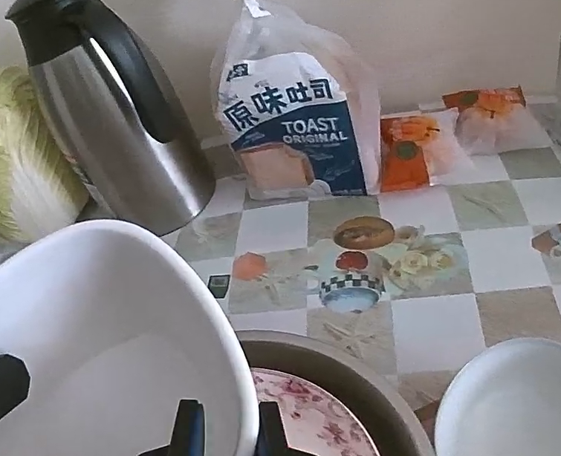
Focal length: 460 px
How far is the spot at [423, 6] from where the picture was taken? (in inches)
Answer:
Approx. 17.0in.
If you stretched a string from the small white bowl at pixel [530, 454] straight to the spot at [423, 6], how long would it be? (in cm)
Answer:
Approx. 42.3cm.
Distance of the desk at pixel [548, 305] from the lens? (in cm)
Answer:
Approx. 30.2cm.
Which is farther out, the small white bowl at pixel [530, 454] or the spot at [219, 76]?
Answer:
The spot at [219, 76].
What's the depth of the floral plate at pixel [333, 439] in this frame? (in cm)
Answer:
Approx. 23.7cm.
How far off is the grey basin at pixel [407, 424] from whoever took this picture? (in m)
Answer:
Approx. 0.214m.
